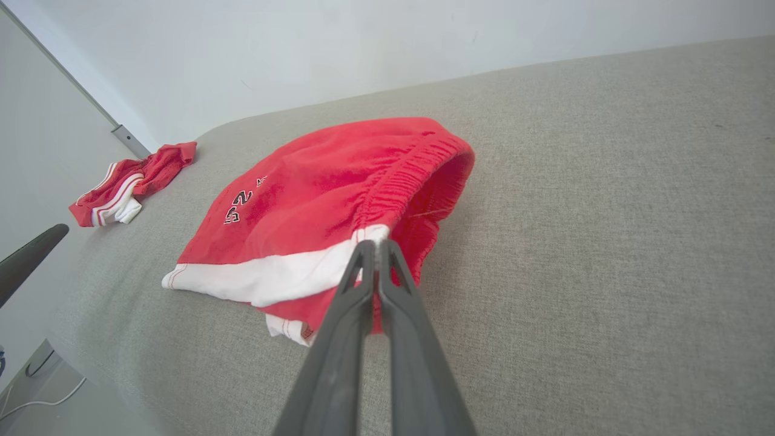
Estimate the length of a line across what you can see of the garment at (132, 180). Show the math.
Real span ≈ 17.3 cm
Opposite edges: (85, 226), (171, 145)
Span in pixels = √((171 − 85)² + (226 − 145)²) = 118 px
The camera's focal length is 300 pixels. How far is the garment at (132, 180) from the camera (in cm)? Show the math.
Depth = focal length × real span / span in pixels = 300 × 17.3 / 118 = 44.0 cm
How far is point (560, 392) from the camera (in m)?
0.14
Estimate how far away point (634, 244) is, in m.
0.17
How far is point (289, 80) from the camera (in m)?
0.69
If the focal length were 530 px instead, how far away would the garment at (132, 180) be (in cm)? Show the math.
Depth = focal length × real span / span in pixels = 530 × 17.3 / 118 = 77.7 cm
